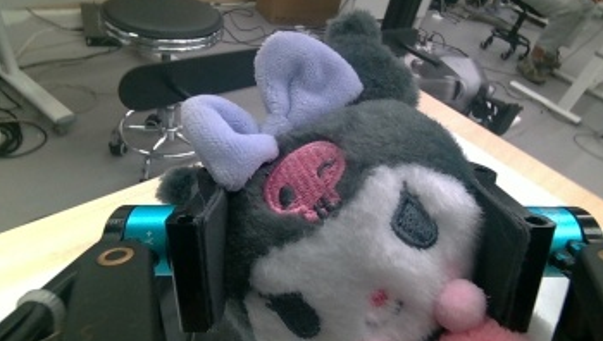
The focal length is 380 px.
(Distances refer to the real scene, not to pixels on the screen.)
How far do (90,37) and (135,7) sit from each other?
40.32 inches

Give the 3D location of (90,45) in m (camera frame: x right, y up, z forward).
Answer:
(-1.011, 0.598, 1.822)

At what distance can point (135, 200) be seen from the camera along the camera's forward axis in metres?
0.382

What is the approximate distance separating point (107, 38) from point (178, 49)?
3.747 ft

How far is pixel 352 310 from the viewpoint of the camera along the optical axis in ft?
0.264

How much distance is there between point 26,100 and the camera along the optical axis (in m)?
1.407

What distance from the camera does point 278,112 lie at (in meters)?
0.097

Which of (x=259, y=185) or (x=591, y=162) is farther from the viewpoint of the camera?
(x=591, y=162)

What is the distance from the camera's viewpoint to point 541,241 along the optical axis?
71 millimetres

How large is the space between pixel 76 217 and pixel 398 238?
1.180 feet

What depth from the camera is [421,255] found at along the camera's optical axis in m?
0.079

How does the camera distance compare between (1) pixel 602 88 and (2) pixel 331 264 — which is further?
(1) pixel 602 88

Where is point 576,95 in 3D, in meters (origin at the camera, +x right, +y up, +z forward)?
(1.748, 0.476, 2.341)

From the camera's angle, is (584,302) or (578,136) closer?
(584,302)

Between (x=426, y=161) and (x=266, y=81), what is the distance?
45 mm

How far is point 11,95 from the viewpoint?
1424mm

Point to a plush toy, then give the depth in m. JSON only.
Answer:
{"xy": [357, 235], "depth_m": 0.079}

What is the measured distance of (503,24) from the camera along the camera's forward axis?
3333mm
